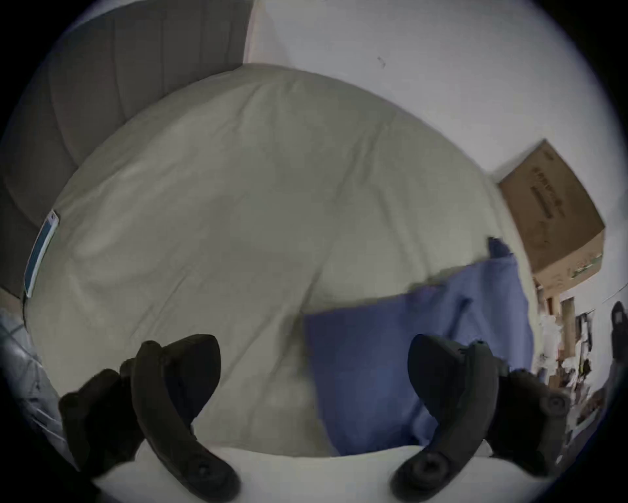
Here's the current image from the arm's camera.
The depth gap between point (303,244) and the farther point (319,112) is 12.8 centimetres.
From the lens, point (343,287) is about 15.6 centimetres away.
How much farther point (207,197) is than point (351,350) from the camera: 3.2 centimetres.
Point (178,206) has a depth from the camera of 15.4 centimetres.
